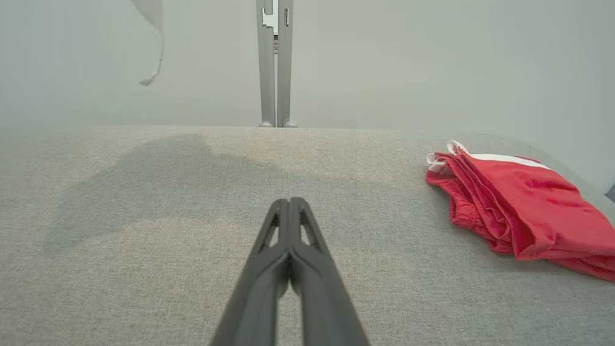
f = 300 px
depth to the point at (228, 169): 37.0 cm
camera range to the point at (355, 169): 39.2 cm
the point at (119, 43) distance to camera: 67.7 cm
the point at (515, 102) depth: 80.3 cm
3D distance between the point at (228, 169) and the point at (67, 7): 62.7 cm
the point at (67, 7) camera depth: 62.3 cm
camera-to-point at (173, 106) distance: 77.1 cm
